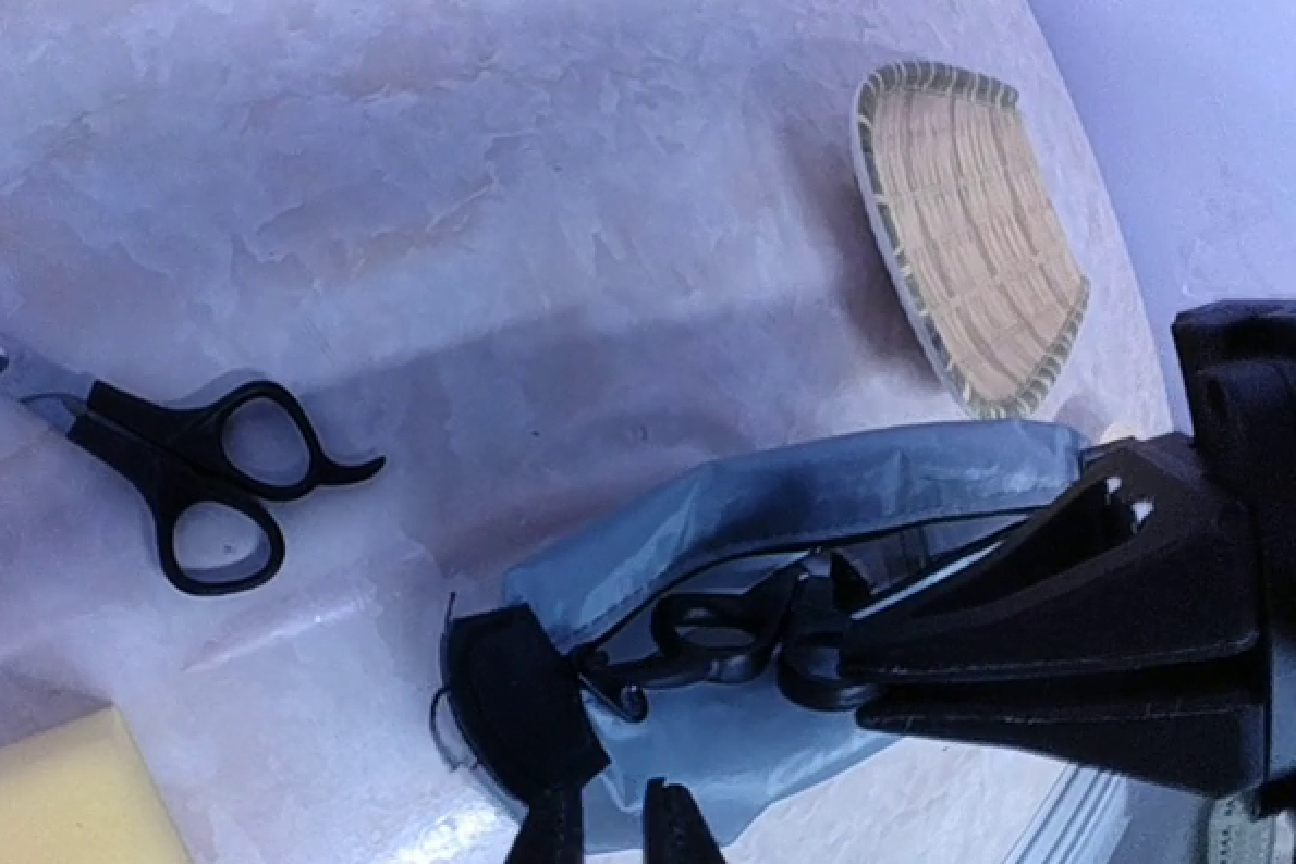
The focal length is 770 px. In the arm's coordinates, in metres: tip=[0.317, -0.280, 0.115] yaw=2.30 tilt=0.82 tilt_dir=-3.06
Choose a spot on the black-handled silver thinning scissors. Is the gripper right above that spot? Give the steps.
Black-handled silver thinning scissors: pixel (166, 449)
Going straight down, the gripper lands at: (381, 698)
Offset right in the picture ≈ -0.055 m
Offset up in the picture ≈ 0.060 m
Picture right, in the arm's axes = (cos(yaw), sin(yaw)) = (cos(2.30), sin(2.30)) = (-0.666, 0.746)
Picture up, in the arm's axes = (-sin(yaw), cos(yaw)) = (-0.746, -0.666)
Move = offset right * picture right + offset up * picture up = -0.055 * (-0.666, 0.746) + 0.060 * (-0.746, -0.666) = (-0.008, -0.081) m
Target = tip + move = (0.317, -0.280) + (-0.008, -0.081) = (0.309, -0.361) m
Length of the move = sqrt((-0.008)^2 + (-0.081)^2) = 0.081 m
Lined up (within 0.02 m)? 0.081 >= 0.02, so no
